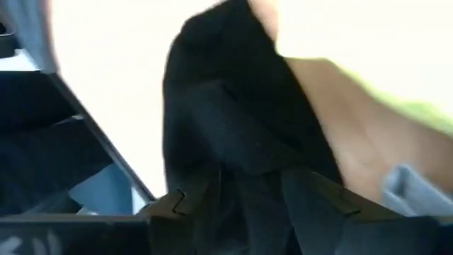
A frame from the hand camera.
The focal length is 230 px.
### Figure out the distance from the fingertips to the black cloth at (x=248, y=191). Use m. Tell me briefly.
The black cloth at (x=248, y=191) is located 0.011 meters from the end effector's fingertips.

